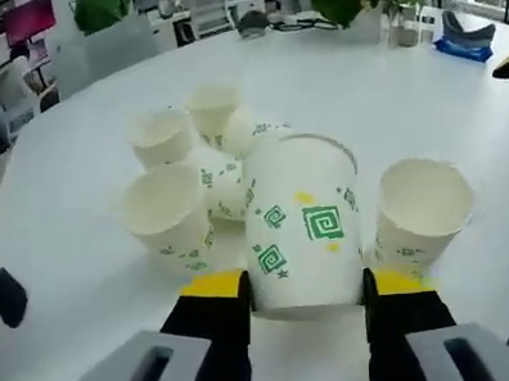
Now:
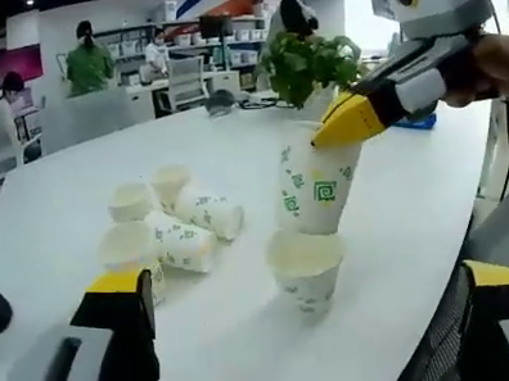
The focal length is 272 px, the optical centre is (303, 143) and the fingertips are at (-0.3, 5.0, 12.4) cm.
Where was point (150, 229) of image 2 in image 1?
[196, 173]
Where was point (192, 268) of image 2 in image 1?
[254, 221]
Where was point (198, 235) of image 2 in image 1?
[263, 175]
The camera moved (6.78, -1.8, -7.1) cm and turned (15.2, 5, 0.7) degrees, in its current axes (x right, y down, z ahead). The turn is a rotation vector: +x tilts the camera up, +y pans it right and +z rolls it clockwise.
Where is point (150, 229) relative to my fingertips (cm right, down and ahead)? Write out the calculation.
Match in image 1: (196, 173)
Lens distortion: too large to triangulate
Depth by eye ≈ 25.5 cm
Right of the camera ≈ -16.8 cm
Down from the camera ≈ 9.6 cm
From the fingertips = (right, down, depth) - fingertips = (-16.8, 9.6, 25.5) - (-0.3, 5.0, 12.4) = (-16.5, 4.6, 13.1) cm
If I closed now, would that point be between the fingertips? no
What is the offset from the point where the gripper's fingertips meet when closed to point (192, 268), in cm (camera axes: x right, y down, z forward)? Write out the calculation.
Match in image 1: (254, 221)
Lens distortion: too large to triangulate
Depth by eye ≈ 27.8 cm
Right of the camera ≈ -13.2 cm
Down from the camera ≈ 14.9 cm
From the fingertips = (right, down, depth) - fingertips = (-13.2, 14.9, 27.8) - (-0.3, 5.0, 12.4) = (-12.9, 9.9, 15.4) cm
If I closed now, would that point be between the fingertips? no
